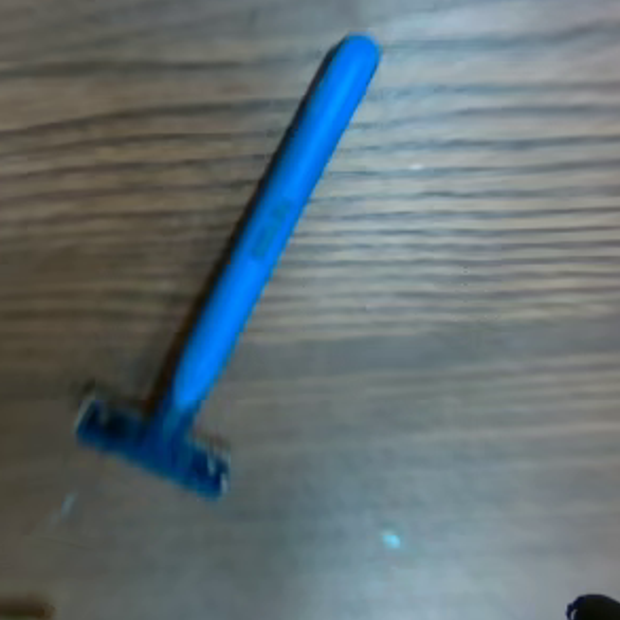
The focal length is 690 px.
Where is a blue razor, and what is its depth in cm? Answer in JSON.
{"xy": [153, 441], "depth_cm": 17.2}
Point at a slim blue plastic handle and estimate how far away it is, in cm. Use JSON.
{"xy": [331, 102], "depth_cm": 15.0}
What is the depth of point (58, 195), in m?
0.17
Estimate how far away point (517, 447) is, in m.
0.18
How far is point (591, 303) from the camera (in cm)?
17.0
